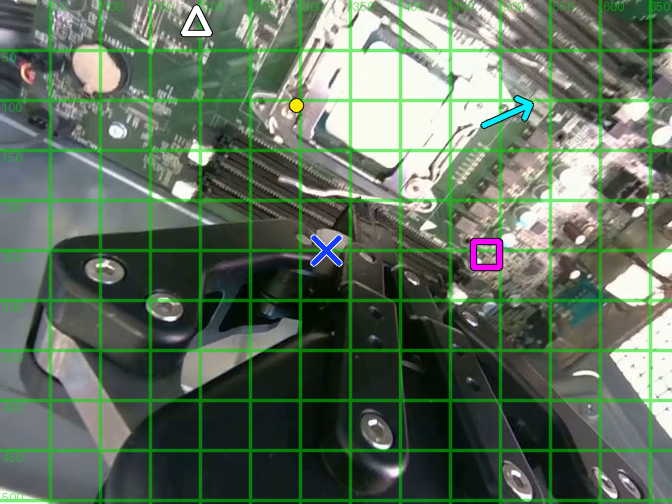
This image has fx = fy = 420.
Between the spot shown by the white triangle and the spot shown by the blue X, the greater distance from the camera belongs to the spot shown by the white triangle.
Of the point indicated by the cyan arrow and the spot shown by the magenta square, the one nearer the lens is the point indicated by the cyan arrow.
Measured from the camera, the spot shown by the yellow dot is 7.2 inches away.
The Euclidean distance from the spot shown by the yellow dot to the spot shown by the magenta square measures 5.0 inches.
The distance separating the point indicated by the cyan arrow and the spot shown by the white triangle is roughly 5.8 inches.
